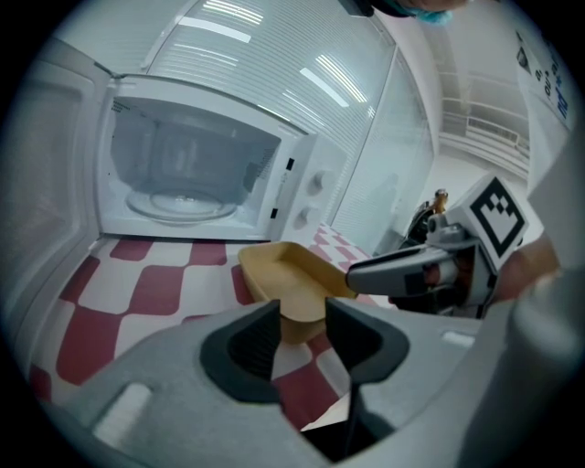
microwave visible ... Yes
